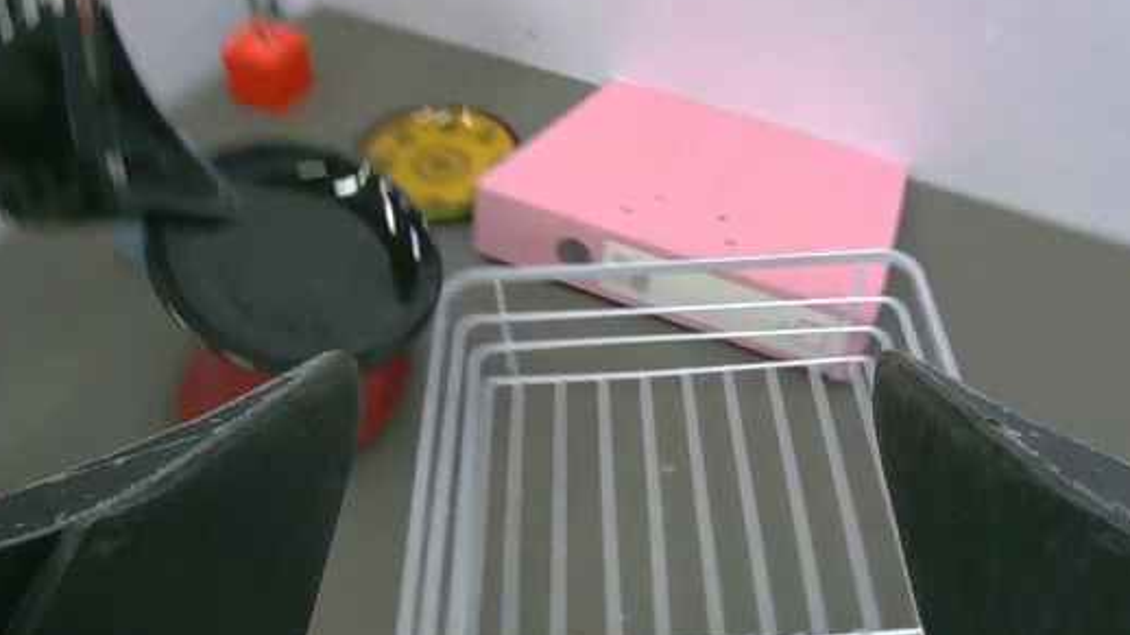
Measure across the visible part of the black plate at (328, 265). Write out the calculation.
Actual size ≈ 14.4 cm
Edge pixels: (147, 259), (437, 252)
Size in the image = √((437 − 147)² + (259 − 252)²) = 290 px
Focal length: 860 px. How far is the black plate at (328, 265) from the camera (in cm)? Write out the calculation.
Depth = focal length × actual size / size in the image = 860 × 14.4 / 290 = 42.7 cm
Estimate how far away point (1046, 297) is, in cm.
73.2
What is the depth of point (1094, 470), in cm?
9.2
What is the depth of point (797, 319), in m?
0.625
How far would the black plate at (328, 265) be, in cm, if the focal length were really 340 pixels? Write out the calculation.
Depth = focal length × actual size / size in the image = 340 × 14.4 / 290 = 16.9 cm
